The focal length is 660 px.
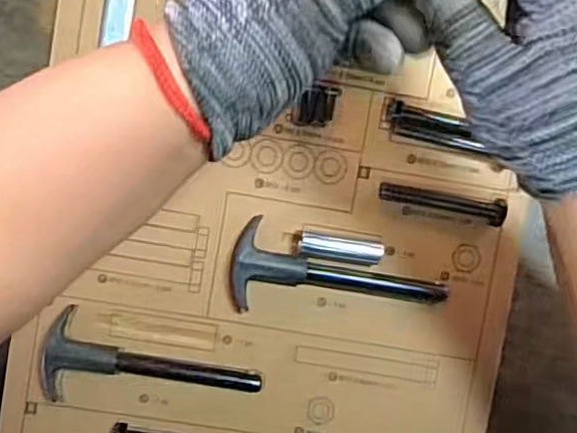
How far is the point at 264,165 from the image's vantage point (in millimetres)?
405

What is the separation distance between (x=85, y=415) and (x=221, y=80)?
0.808 feet

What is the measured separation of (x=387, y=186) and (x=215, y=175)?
107 mm

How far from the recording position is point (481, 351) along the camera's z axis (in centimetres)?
42.2

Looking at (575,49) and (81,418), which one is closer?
(575,49)

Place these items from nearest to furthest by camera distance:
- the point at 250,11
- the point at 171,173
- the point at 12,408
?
the point at 250,11, the point at 171,173, the point at 12,408

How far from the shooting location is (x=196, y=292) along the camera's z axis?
40.2 centimetres

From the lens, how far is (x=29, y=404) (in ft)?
1.261

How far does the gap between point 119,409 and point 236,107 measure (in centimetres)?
22.7

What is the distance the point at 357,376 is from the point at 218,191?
0.145 m

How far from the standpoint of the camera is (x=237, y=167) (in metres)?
0.402

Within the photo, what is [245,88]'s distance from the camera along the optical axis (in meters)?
0.252

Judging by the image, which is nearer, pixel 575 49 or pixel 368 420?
pixel 575 49

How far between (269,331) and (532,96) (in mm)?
212

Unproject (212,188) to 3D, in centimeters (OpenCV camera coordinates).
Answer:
(-4.6, -1.7, 40.0)

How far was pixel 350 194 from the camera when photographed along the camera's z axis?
412mm

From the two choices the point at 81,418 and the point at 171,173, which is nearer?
the point at 171,173

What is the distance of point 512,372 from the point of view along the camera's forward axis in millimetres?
437

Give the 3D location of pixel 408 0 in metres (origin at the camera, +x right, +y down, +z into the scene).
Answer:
(0.049, -0.088, 0.282)

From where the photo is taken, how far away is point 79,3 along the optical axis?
38.4 cm

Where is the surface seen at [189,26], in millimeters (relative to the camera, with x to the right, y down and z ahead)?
(-37, -70, 246)

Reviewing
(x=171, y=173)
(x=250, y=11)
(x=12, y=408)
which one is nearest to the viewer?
(x=250, y=11)

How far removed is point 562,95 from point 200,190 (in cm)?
21.2
